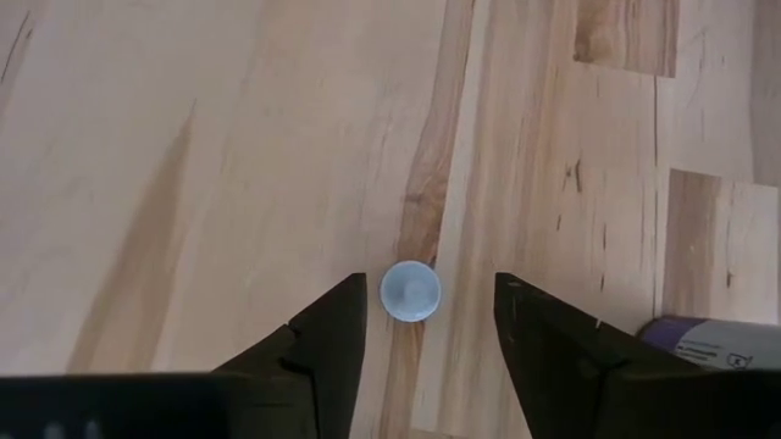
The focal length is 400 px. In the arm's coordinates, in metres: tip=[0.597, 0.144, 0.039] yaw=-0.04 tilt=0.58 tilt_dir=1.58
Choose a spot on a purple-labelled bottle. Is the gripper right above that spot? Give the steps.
Purple-labelled bottle: at (720, 339)
Going straight down, the gripper lands at: (437, 289)
Error right in the image ≈ 0.084 m
Error up in the image ≈ -0.014 m
Image right, in the arm's axes = (cos(yaw), sin(yaw)) = (cos(-0.04), sin(-0.04)) = (0.999, -0.040)
Image up, in the arm's axes = (-sin(yaw), cos(yaw)) = (0.040, 0.999)
Move = error right × image right + error up × image up = 0.084 × (0.999, -0.040) + (-0.014) × (0.040, 0.999) = (0.083, -0.017) m
Goal = tip + move = (0.597, 0.144) + (0.083, -0.017) = (0.680, 0.127) m
Distance to move = √(0.083² + (-0.017)²) = 0.085 m
Lined up (within 0.02 m)? 0.085 ≥ 0.02, so no
